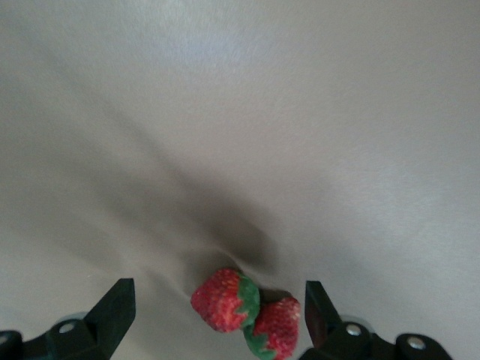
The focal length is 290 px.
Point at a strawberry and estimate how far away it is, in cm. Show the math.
Location: (226, 300)
Edges: (208, 279), (249, 324)
Apparent span = √((249 - 208)² + (324 - 279)²) = 61 px
Real span ≈ 3.2 cm
Distance = focal length · real span / apparent span = 290 · 3.2 / 61 = 15.2 cm
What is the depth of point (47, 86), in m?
0.148
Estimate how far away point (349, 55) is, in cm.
14.8
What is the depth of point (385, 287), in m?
0.176
